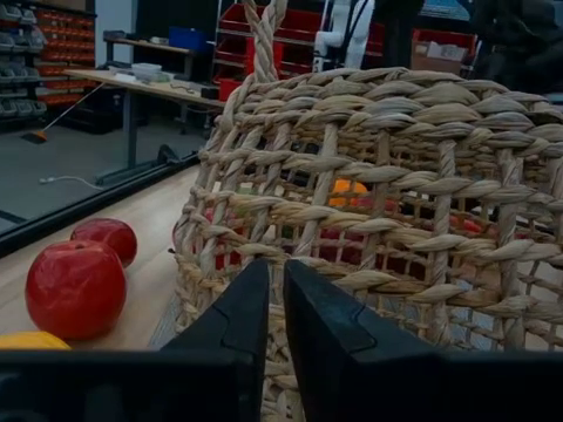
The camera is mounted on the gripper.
Which side would I find the red apple near <75, 287> on relative to my fingers, left or right?
=> left
Find the gripper-frame vertical offset from the pointing axis to the red apple near <75, 287>.
=> down 3.7 inches
How much more forward travel do the fingers need to be level with the red apple near <75, 287>?
=> 5.9 inches
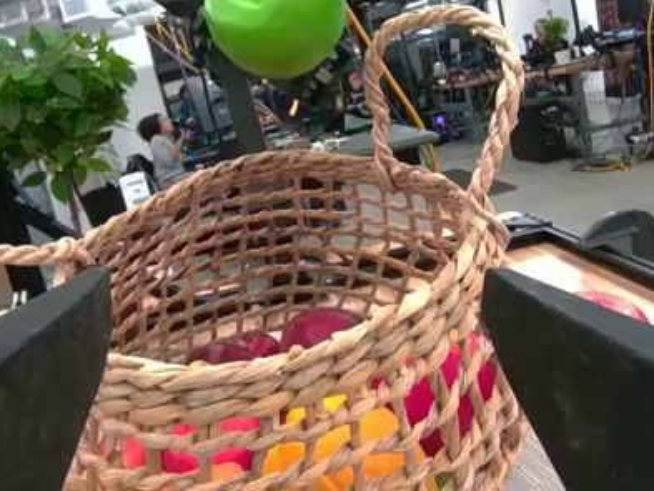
How much more forward travel do the fingers need to be level with the basket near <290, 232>?
=> 13.2 inches
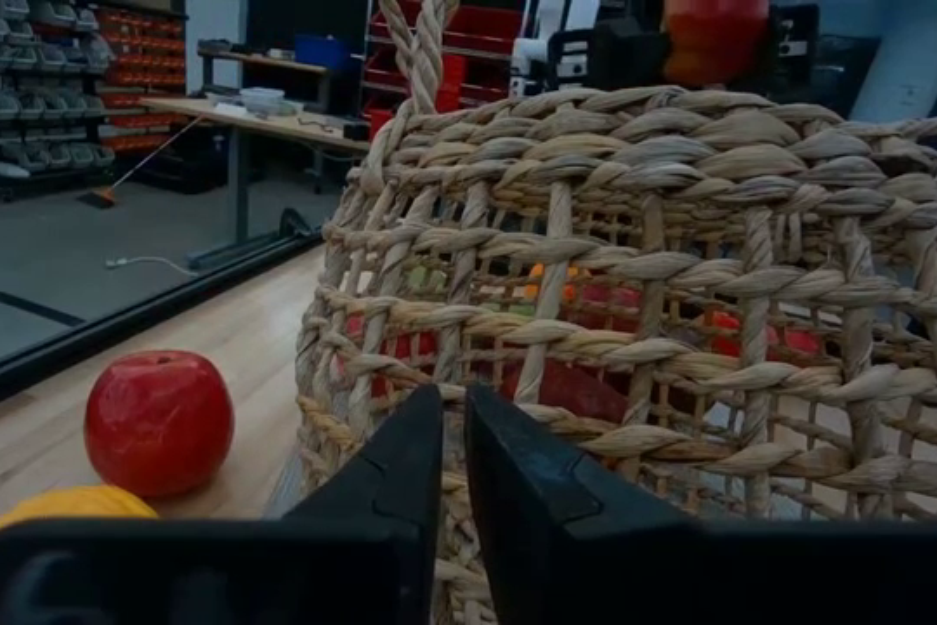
How much more forward travel do the fingers need to be level with the red apple near <160, 405>?
=> 6.2 inches
